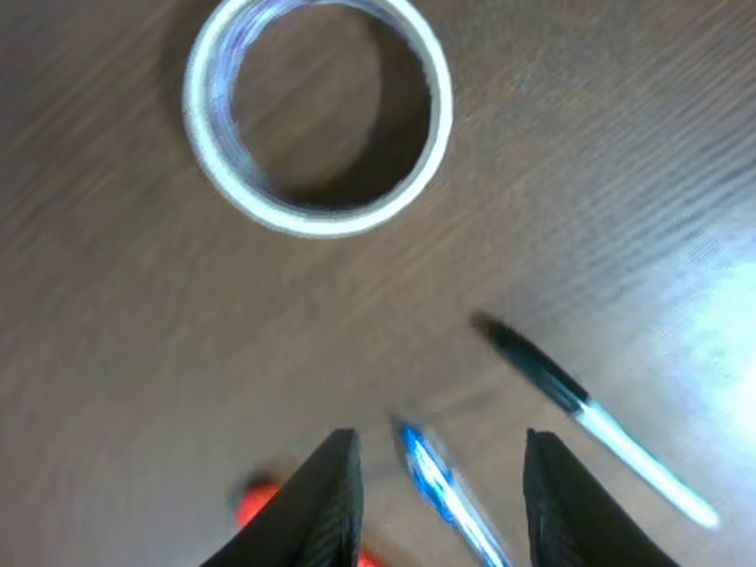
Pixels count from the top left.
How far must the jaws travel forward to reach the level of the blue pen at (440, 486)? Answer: ~11 centimeters
